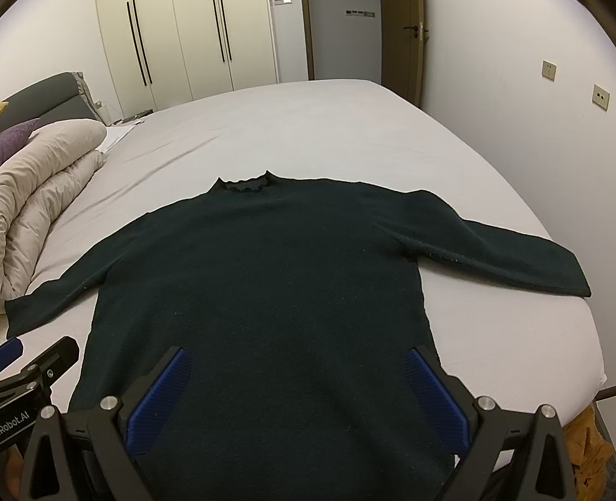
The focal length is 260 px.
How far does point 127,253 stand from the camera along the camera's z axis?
0.362 meters

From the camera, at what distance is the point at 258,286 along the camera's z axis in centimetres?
30.5

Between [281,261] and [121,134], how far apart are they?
1469mm

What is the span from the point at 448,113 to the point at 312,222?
200.1 cm

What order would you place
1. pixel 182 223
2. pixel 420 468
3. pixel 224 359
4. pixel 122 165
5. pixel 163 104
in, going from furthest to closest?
1. pixel 163 104
2. pixel 122 165
3. pixel 182 223
4. pixel 224 359
5. pixel 420 468

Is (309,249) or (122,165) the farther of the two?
(122,165)

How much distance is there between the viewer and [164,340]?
0.256 m

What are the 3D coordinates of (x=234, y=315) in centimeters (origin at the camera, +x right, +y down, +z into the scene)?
(-8.3, 7.3, 27.8)

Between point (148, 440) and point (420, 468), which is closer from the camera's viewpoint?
point (148, 440)

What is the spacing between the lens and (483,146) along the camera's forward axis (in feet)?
4.439

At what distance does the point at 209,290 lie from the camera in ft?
1.005

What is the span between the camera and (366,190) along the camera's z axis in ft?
1.389

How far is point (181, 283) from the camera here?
12.46 inches

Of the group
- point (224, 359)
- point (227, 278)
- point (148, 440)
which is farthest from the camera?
point (227, 278)

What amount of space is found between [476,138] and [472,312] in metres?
1.726

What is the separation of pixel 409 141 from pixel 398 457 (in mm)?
661

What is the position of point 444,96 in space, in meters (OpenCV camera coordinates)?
(1.111, -1.262, 1.628)

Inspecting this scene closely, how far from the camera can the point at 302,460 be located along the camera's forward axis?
164 millimetres

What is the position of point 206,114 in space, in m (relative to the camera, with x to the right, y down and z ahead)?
(-0.450, -0.630, 1.009)

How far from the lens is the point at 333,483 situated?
146mm

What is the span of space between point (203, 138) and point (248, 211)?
0.522 metres

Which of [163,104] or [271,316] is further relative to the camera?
[163,104]

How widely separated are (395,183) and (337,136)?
0.885 feet
